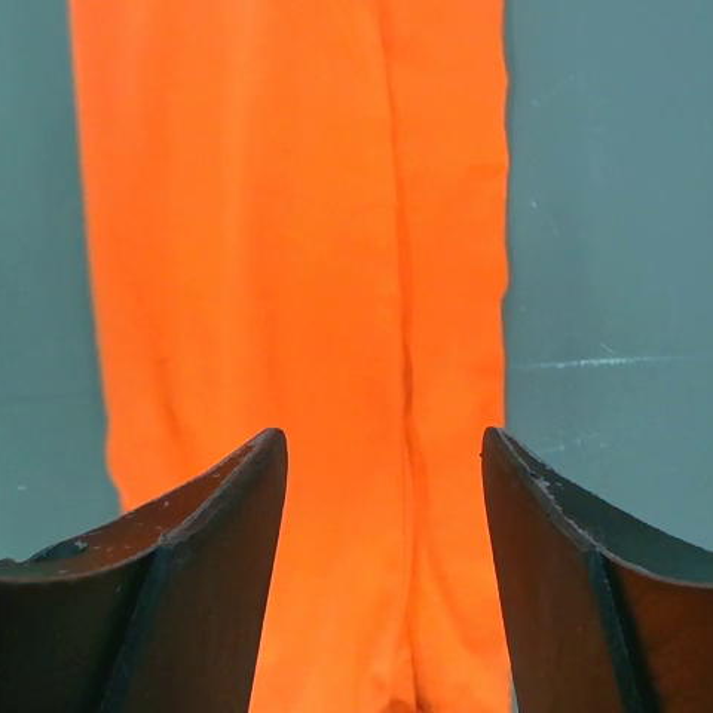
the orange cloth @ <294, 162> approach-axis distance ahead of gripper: 6 in
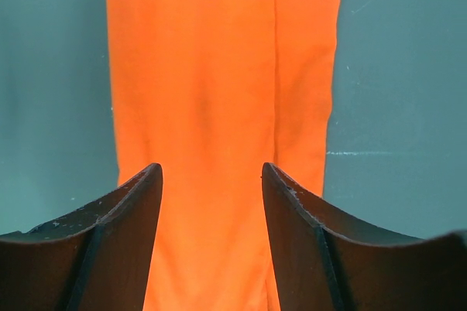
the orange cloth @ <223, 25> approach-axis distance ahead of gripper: 5 in
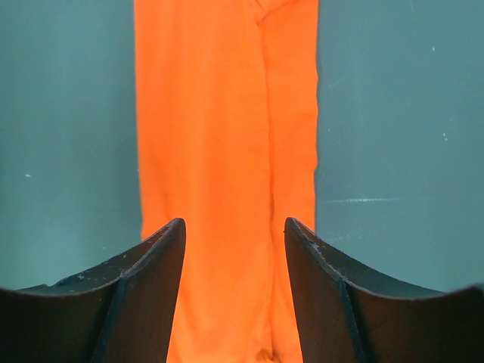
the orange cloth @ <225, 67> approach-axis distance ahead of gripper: 8 in
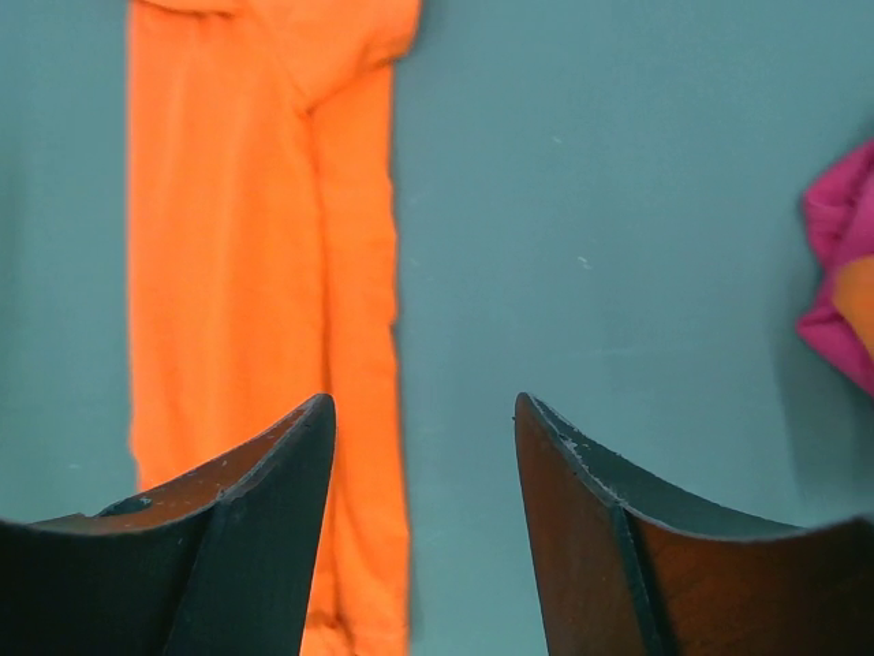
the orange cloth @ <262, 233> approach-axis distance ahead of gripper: 8 in
